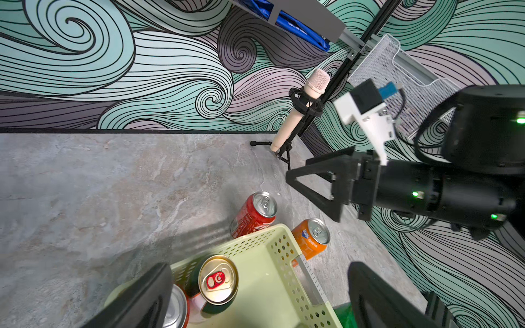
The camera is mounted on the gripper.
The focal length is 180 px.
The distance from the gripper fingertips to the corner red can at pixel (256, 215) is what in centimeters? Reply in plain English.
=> About 24.1 centimeters from the corner red can at pixel (256, 215).
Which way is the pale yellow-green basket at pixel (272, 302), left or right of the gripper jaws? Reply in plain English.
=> Right!
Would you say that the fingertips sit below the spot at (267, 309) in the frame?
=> No.
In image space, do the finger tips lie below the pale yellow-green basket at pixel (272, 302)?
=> No.
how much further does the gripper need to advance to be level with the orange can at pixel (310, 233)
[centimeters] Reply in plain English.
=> Close to 20.2 centimeters.
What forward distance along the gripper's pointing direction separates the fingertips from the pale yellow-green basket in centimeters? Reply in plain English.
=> That'd be 14.3 centimeters.
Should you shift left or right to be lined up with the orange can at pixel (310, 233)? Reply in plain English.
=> That's right.
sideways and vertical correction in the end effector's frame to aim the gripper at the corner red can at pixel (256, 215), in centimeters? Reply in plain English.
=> To center the corner red can at pixel (256, 215) on the tool axis, the gripper moves 0.6 centimeters to the left and 13.6 centimeters down.
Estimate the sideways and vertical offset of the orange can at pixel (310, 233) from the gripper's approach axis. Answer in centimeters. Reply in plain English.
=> Aligning the claw with the orange can at pixel (310, 233) in gripper coordinates takes 10.0 centimeters to the right and 17.9 centimeters down.
